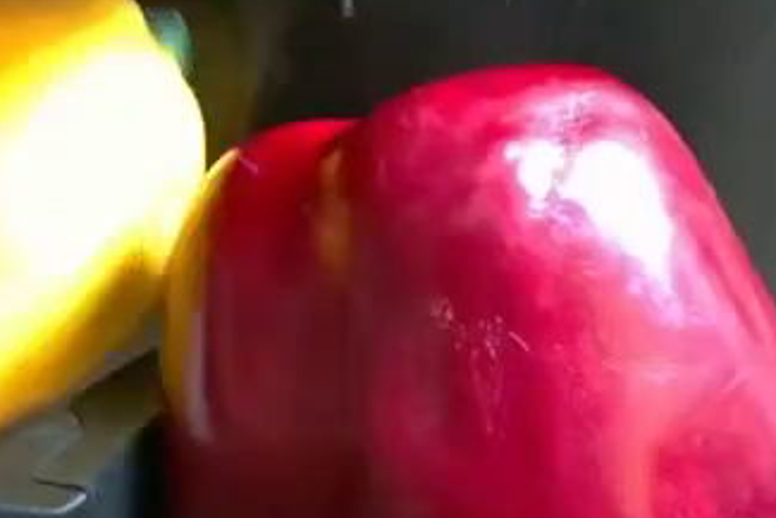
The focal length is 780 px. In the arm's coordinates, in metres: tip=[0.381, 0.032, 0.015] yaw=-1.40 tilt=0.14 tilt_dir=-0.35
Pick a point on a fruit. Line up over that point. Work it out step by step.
Fruit: pixel (502, 447)
Spot straight below the gripper: (501, 341)
Error right in the image ≈ -0.008 m
Error up in the image ≈ 0.012 m (measured in the arm's xy plane; from this camera angle, the point appears below the landing spot)
Image right, in the arm's axes = (cos(yaw), sin(yaw)) = (cos(-1.40), sin(-1.40)) = (0.170, -0.985)
Image up, in the arm's axes = (-sin(yaw), cos(yaw)) = (0.985, 0.170)
Move = error right · image right + error up · image up = -0.008 · (0.170, -0.985) + 0.012 · (0.985, 0.170) = (0.010, 0.010) m
Target = tip + move = (0.381, 0.032) + (0.010, 0.010) = (0.391, 0.042) m
Length of the move = √(0.010² + 0.010²) = 0.014 m
Lined up before the move (within 0.02 m)? 0.014 < 0.02, so yes
